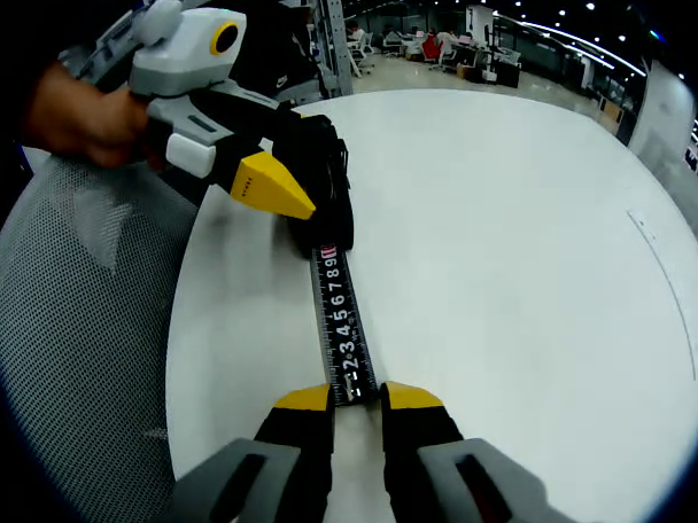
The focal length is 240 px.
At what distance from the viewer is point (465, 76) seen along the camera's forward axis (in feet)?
9.238

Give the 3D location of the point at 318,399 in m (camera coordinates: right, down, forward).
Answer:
(-0.013, 0.057, 0.088)

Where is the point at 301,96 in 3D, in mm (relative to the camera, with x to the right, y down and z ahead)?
(-197, -662, 799)

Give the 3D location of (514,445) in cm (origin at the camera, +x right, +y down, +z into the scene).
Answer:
(9.6, 10.7, 8.5)

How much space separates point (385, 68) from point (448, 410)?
5.104 m

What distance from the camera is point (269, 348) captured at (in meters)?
0.146

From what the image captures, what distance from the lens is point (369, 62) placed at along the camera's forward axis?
3.854m

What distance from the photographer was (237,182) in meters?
0.121

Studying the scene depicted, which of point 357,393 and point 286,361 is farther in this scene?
point 286,361

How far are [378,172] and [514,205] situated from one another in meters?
0.143

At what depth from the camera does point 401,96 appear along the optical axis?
1.303 ft

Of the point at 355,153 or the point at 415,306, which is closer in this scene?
the point at 415,306

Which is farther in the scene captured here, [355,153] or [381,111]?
[381,111]

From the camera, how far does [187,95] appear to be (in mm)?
117

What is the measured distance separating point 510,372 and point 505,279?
6.8 cm

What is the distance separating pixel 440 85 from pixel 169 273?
12.561 ft

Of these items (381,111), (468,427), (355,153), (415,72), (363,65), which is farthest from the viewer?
(363,65)

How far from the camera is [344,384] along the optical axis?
0.364ft

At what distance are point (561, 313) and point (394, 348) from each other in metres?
0.131

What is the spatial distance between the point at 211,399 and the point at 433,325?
15.8 cm

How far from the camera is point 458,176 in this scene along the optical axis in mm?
222

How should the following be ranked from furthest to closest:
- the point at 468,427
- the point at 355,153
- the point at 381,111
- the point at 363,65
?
the point at 363,65
the point at 381,111
the point at 355,153
the point at 468,427

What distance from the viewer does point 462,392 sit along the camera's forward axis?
0.370ft
